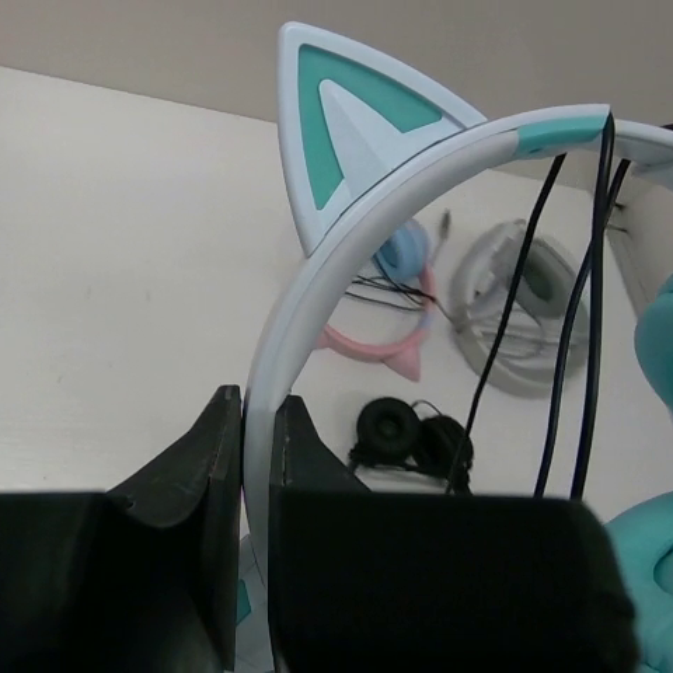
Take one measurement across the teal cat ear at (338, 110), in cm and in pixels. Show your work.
Actual size ≈ 4.3 cm
Endpoints: (280, 34), (386, 174)
Size in the image = √((386 − 280)² + (174 − 34)²) = 176 px
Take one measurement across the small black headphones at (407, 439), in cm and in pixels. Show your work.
Actual size ≈ 12.5 cm
Endpoints: (356, 428), (472, 454)
Size in the image = √((472 − 356)² + (454 − 428)²) = 119 px
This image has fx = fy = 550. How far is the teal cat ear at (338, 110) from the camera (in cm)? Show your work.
Distance = focal length × actual size ÷ size in the image = 550 × 4.3 ÷ 176 = 13.4 cm
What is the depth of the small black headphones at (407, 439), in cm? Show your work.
Distance = focal length × actual size ÷ size in the image = 550 × 12.5 ÷ 119 = 57.8 cm
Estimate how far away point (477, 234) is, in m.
0.81
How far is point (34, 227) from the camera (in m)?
0.61
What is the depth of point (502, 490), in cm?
63.5
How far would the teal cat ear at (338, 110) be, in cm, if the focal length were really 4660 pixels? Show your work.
Distance = focal length × actual size ÷ size in the image = 4660 × 4.3 ÷ 176 = 113.9 cm
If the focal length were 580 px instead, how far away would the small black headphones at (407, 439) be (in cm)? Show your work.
Distance = focal length × actual size ÷ size in the image = 580 × 12.5 ÷ 119 = 60.9 cm
